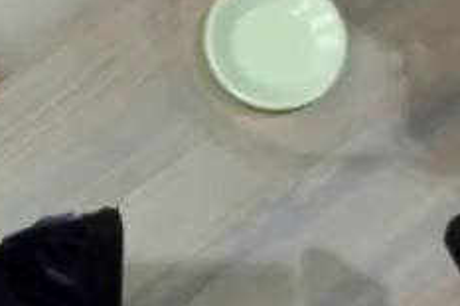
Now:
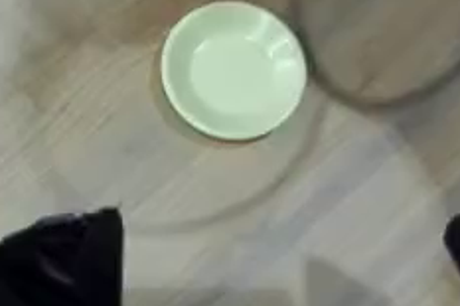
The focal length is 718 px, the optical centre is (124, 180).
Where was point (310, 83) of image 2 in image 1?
[350, 61]
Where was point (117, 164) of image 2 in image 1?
[154, 123]
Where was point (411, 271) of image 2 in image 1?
[430, 253]
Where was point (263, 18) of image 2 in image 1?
out of view
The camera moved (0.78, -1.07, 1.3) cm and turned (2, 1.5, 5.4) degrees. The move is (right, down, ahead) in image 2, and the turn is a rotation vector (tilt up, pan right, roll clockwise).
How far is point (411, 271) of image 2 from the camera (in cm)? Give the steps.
In image 1: (430, 253)
Lens distortion: small
With the camera's turn undone = (430, 253) rotated by (-2, -1.5, -5.4) degrees = (416, 249)
Shift in y = 249 − 271 = -22 px
Pixels from centre = 249 − 180 = 69 px
Depth = (focal length × move down − pixels from centre × move ahead) / shift = (718 × (-1.07) − 69 × 1.3) / (-22) = (-768.26 − 89.7) / (-22) = -857.96 / (-22) = 39.0 cm
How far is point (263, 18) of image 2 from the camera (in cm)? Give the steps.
In image 1: out of view, so can't triangulate
Estimated depth ≈ 40.0 cm
